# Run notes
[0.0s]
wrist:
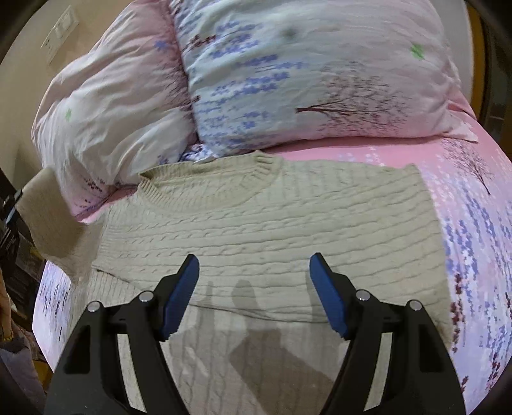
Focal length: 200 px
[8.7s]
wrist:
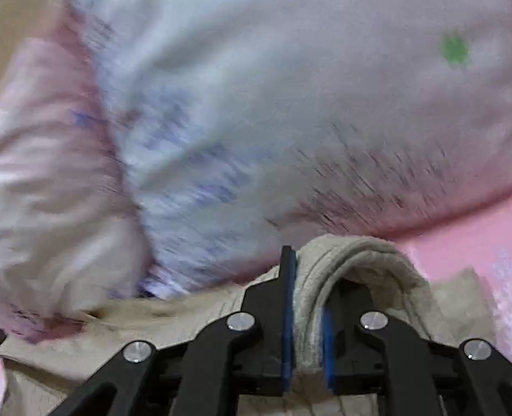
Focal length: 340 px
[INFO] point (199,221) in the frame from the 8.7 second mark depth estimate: 262 millimeters
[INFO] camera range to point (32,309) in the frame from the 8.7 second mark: 344 millimeters
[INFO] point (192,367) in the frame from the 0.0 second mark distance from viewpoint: 115 millimeters
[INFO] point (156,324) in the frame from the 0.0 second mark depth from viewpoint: 60 millimeters
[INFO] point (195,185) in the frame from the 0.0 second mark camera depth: 250 millimeters
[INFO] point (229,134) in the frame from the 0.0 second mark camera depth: 236 millimeters
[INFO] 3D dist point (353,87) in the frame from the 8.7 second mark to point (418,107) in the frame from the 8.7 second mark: 41 millimeters
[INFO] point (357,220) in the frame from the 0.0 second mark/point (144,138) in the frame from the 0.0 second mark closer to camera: Point (357,220) in the frame from the 0.0 second mark
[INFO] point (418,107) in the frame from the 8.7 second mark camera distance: 177 millimeters
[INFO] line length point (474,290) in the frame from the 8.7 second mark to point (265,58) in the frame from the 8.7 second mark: 192 millimeters
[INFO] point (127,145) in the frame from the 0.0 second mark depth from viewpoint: 246 millimeters
